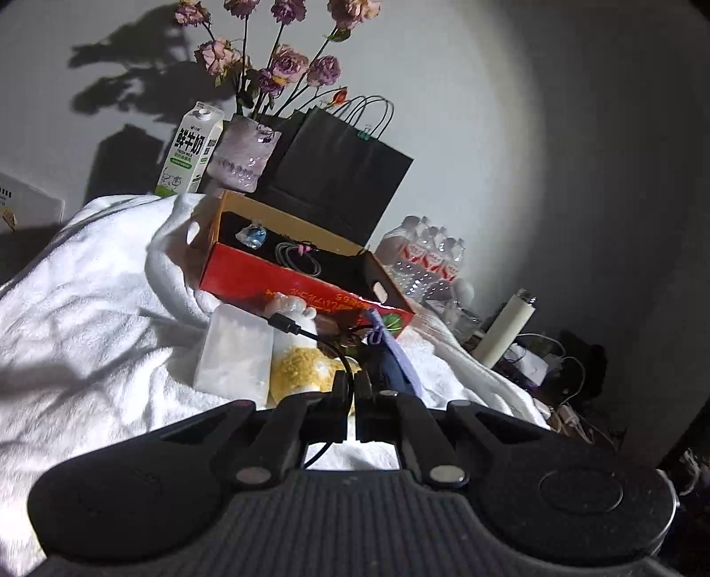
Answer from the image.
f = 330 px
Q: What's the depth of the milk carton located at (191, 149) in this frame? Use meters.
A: 0.537 m.
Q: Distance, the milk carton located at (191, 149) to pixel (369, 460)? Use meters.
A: 0.601 m.
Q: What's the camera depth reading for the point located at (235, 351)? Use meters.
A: 0.289 m.
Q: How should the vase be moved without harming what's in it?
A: Hold the vase firmly around its body, keep it upright and move it slowly so the delicate blooms aren't knocked.
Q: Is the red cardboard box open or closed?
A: The red box is open at the top, so some of the things inside can be seen.
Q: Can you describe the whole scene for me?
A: A white, towel-like cloth covers a surface holding a red box, a translucent container and other small items, with a black gripper in the foreground. Behind them are a carton, a vase of pink and purple flowers, dark paper bags and some clear plastic bottles. A pale wall with strong shadows forms the background, and there are a white cylinder and some cables to the right.
